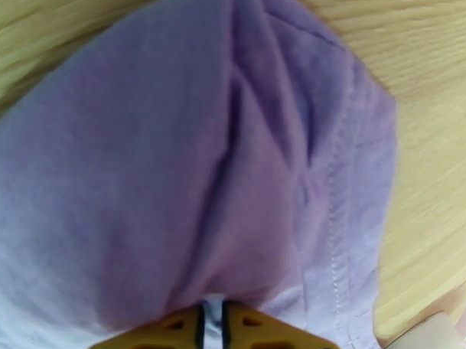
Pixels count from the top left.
* **the soft lavender T-shirt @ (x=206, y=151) from gripper fingertips (millimeters):** 56
